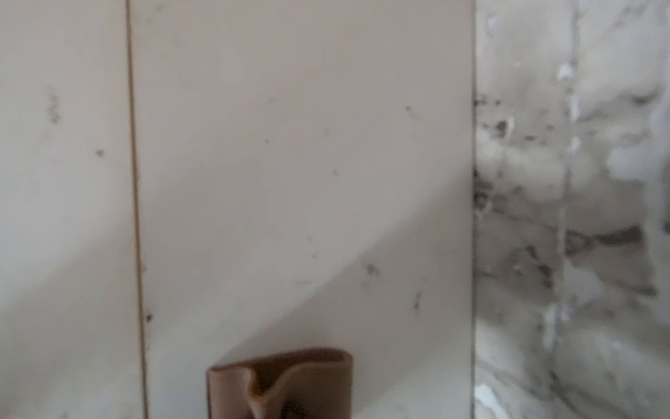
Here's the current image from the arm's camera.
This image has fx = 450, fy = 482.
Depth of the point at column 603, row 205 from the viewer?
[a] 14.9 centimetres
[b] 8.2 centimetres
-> [b]
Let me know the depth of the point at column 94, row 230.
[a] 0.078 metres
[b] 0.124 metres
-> [a]
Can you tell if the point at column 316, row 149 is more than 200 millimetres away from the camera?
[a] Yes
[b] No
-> [b]
